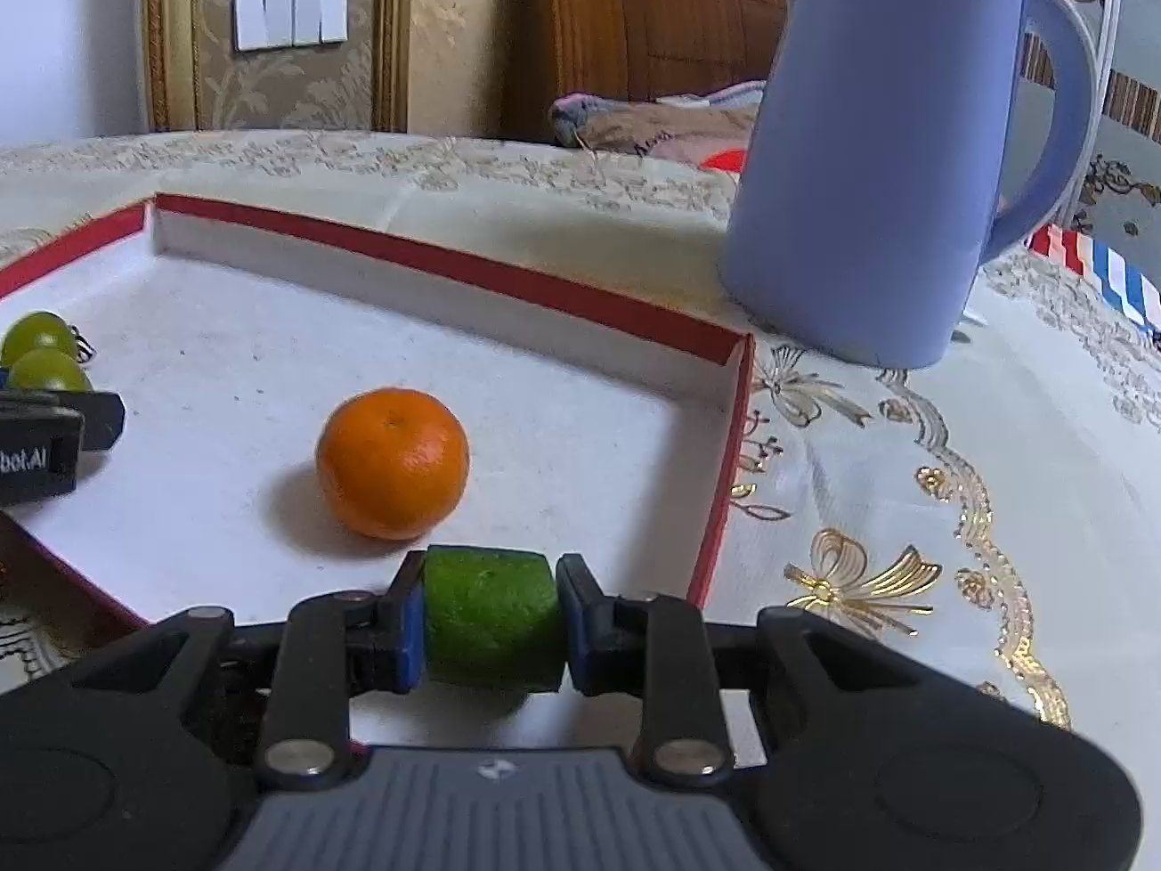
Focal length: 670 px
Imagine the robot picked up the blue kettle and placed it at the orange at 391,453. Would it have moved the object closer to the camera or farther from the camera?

Closer

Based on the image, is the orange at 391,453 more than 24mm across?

Yes

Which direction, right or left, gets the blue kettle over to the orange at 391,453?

Left

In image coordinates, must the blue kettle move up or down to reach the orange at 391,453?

Down

